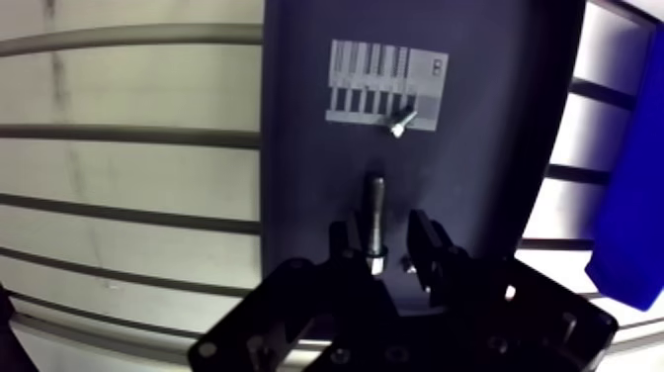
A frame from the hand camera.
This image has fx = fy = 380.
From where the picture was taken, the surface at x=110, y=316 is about 24 centimetres away.
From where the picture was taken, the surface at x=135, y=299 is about 23 centimetres away.
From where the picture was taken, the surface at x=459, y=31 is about 14 centimetres away.
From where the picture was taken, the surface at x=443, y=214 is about 19 centimetres away.
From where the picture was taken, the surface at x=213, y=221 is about 20 centimetres away.
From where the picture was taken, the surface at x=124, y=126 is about 18 centimetres away.
